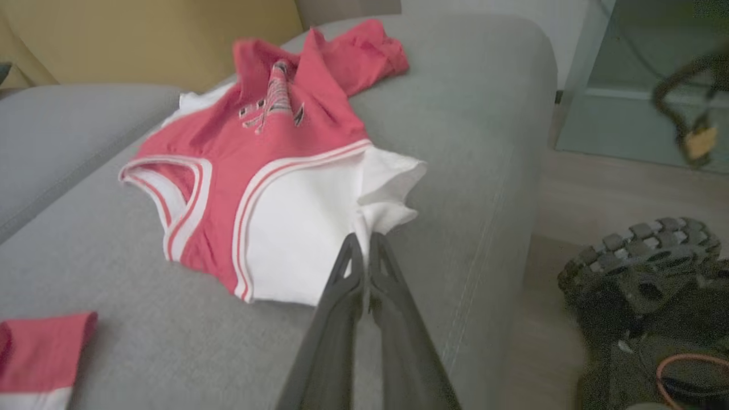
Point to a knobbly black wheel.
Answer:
[643, 267]

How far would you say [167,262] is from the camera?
20.4 cm

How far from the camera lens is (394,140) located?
26.7cm

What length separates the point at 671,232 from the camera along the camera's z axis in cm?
32.6

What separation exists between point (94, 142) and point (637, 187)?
1.126 m

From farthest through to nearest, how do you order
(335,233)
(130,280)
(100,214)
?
(100,214) → (130,280) → (335,233)

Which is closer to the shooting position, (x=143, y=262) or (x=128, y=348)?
(x=128, y=348)

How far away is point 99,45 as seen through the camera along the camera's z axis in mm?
733

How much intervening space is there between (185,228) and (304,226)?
0.117 metres

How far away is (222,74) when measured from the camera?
0.612 meters

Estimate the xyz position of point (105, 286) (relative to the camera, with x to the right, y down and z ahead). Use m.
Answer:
(-0.193, 0.052, 0.199)

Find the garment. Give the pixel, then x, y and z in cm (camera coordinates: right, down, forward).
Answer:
(273, 147), at (-6.8, -5.1, 20.4)

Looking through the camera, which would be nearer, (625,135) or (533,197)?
(533,197)

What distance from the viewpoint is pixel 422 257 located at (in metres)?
0.193

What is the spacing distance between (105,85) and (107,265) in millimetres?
999

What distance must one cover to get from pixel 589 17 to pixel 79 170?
1131mm

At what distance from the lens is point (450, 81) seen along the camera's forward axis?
0.333m

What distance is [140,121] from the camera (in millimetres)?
532

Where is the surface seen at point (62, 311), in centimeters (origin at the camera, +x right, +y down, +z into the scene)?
(-22.1, 6.9, 19.0)
